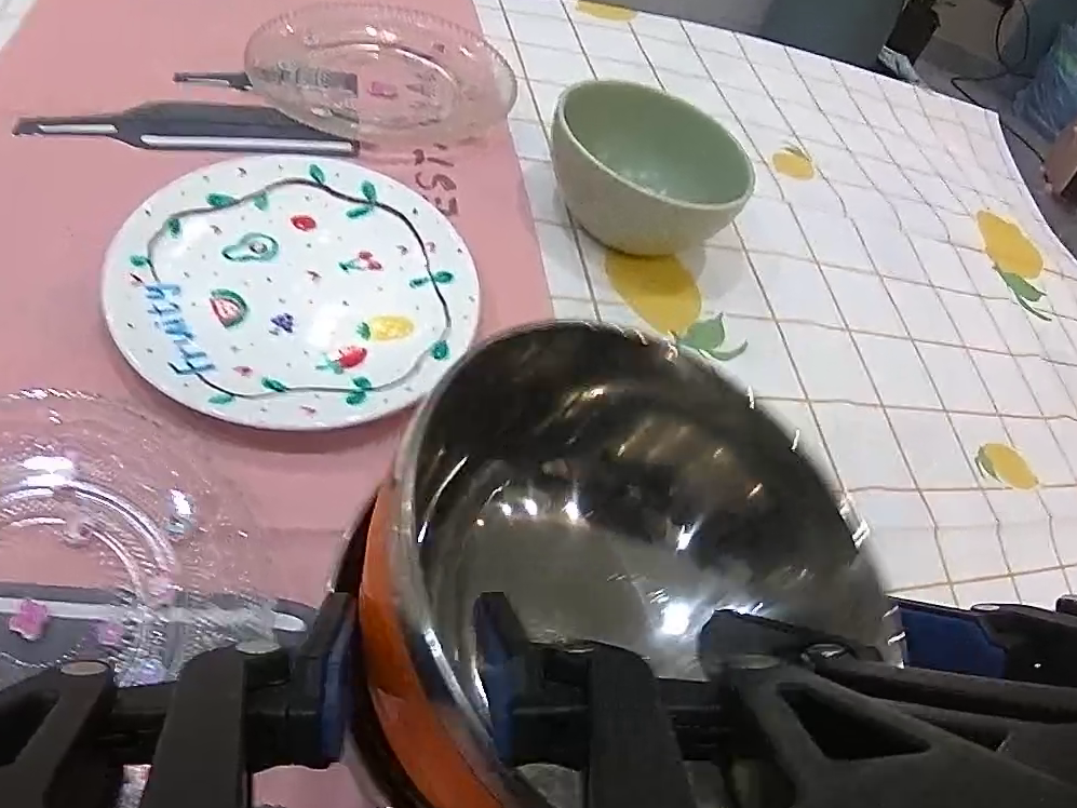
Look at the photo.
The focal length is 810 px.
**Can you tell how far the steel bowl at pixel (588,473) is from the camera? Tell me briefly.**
Close to 19.2cm.

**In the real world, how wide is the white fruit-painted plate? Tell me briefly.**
About 15.0cm, judging by the image.

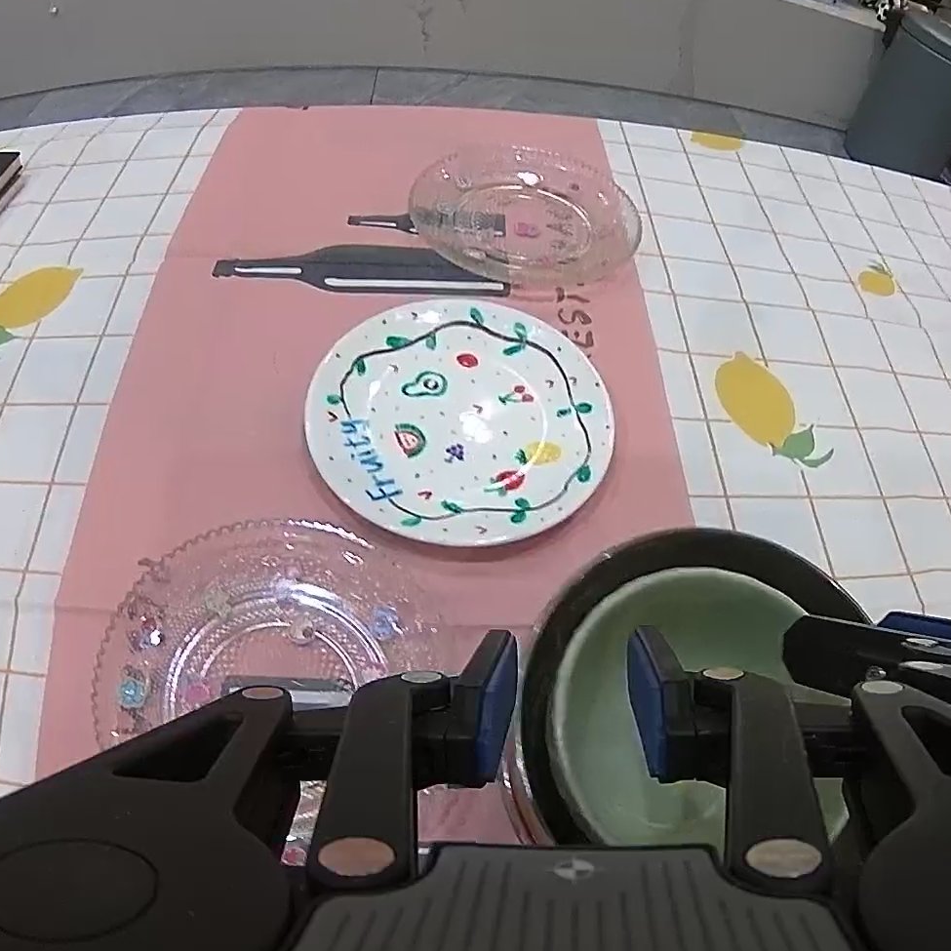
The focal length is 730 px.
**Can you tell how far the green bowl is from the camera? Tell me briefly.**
Close to 22.4cm.

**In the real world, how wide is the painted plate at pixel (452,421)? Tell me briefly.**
About 15.0cm, judging by the image.

